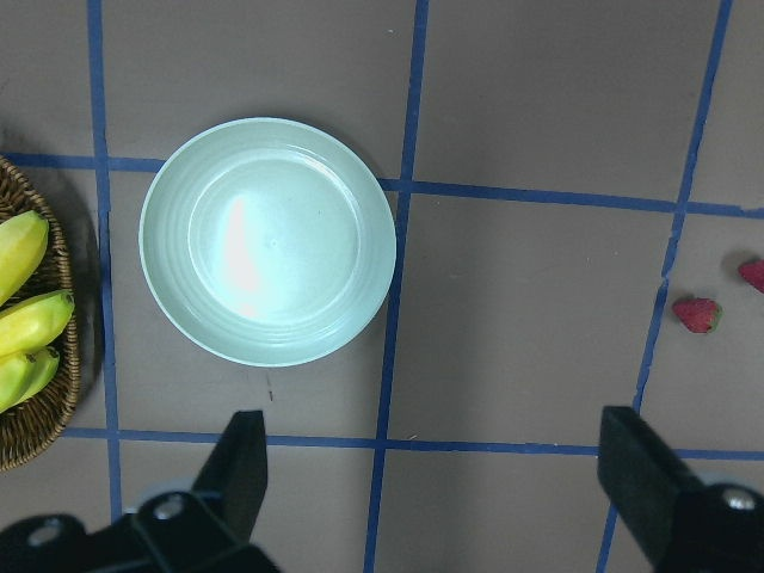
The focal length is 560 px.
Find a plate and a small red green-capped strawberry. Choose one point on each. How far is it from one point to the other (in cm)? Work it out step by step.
Plate: pixel (266, 232), depth ≈ 45.4 cm
Small red green-capped strawberry: pixel (698, 315), depth ≈ 48.1 cm
Offset in the image plane ≈ 37.3 cm
Depth offset = 48.1 − 45.4 = 2.7 cm
Distance = √(offset in the image plane² + depth offset²) = √(37.3² + 2.7²) = 37.4 cm
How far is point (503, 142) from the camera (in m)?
0.45
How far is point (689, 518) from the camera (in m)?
0.10
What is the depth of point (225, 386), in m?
0.49
